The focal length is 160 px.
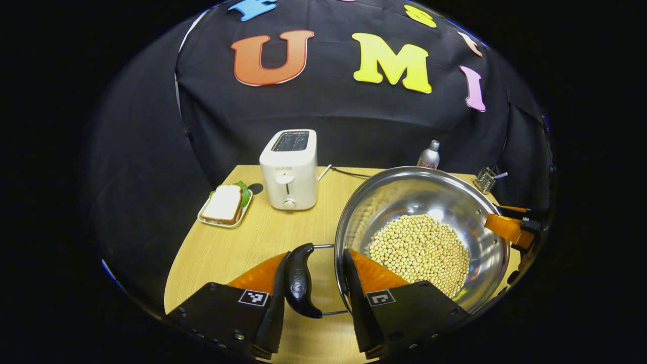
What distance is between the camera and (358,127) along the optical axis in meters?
0.56

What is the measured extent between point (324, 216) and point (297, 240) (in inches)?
3.72

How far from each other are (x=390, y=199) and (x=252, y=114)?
553mm

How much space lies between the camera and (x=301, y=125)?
0.55m

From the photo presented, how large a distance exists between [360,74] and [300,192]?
1.666 ft

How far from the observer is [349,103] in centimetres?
50.8

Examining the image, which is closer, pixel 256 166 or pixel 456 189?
pixel 456 189

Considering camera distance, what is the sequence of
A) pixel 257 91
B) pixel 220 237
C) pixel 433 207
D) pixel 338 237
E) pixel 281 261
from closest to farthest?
pixel 281 261 < pixel 338 237 < pixel 433 207 < pixel 220 237 < pixel 257 91

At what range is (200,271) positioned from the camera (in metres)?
0.22

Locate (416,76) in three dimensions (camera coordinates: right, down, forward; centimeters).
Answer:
(37.5, -49.1, 41.3)

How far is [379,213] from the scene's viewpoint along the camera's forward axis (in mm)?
218

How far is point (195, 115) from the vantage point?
0.44 meters

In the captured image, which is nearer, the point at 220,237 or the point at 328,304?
the point at 328,304

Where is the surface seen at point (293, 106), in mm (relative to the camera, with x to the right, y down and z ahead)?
(-101, -318, 503)

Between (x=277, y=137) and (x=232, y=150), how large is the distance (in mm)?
304

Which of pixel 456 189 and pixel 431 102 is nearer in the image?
pixel 456 189

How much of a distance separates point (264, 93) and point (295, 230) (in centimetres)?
51.5

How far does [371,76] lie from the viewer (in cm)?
43.8

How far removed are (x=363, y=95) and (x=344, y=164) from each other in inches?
12.68

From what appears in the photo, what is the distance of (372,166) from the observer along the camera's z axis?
66.9cm

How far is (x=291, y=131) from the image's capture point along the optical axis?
44.0 centimetres

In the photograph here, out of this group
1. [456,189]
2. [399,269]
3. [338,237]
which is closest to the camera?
[338,237]

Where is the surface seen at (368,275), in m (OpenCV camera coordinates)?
(0.032, 0.071, 0.093)
